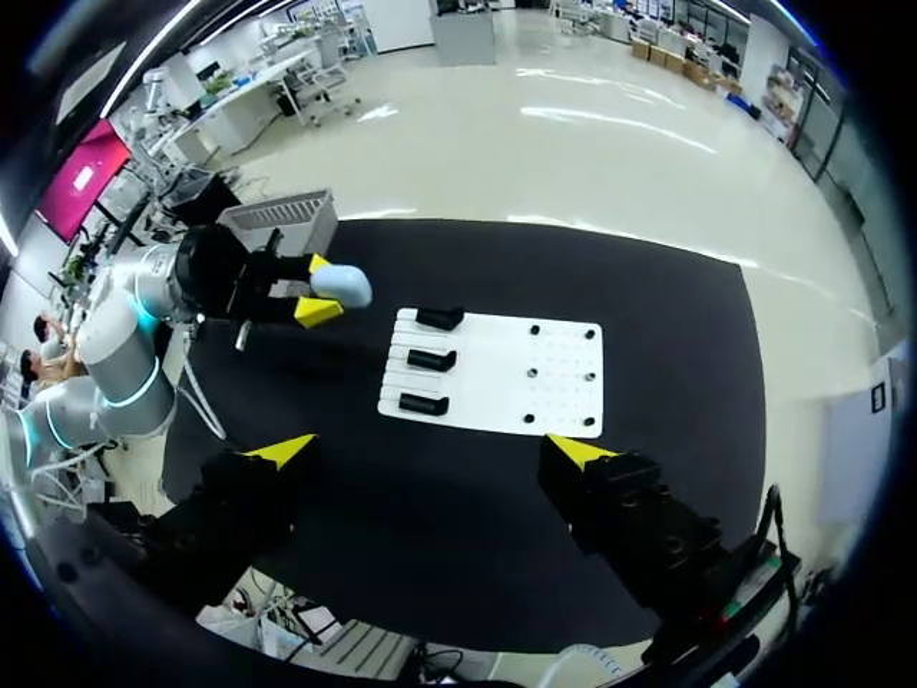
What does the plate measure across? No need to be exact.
The real-world width of the plate is close to 16 centimeters.

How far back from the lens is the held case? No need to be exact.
In camera coordinates, the held case has a depth of 24 centimeters.

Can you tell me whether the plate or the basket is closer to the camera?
Out of the plate and the basket, closest to the camera is the plate.

